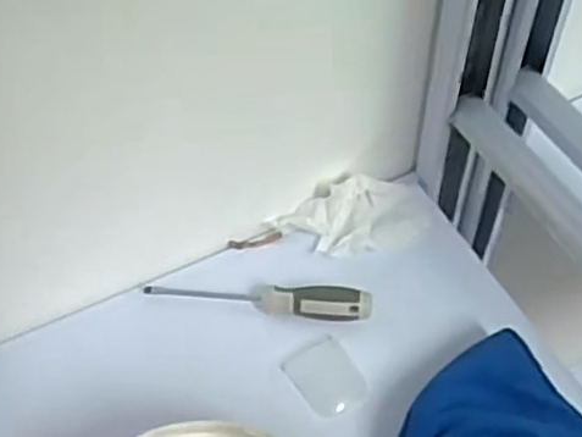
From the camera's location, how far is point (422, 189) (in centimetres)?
75.7

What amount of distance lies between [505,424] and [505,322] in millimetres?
123

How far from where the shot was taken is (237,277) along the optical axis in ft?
2.261

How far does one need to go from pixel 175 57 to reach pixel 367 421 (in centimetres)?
33.0

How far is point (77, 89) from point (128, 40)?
0.058 metres

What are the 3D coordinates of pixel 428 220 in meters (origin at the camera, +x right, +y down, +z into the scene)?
(0.124, 0.002, 0.726)

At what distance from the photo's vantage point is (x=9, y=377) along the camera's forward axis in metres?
0.633

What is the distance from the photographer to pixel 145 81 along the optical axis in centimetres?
66.2

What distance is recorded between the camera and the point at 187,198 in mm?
698

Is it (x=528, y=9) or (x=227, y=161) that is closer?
(x=528, y=9)

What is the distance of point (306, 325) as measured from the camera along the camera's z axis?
2.121ft

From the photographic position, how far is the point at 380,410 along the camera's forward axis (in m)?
0.610

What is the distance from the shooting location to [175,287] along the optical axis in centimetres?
68.6

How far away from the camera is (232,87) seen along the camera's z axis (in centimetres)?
67.7

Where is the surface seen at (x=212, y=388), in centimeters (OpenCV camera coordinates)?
(-6.1, 13.3, 62.1)

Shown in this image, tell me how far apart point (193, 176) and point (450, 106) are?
0.226m

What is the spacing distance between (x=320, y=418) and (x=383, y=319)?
94 mm

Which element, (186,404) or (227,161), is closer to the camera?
(186,404)

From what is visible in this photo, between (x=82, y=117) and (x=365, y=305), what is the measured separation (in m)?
0.278

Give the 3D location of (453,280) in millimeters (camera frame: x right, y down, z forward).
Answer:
(134, 51, 668)
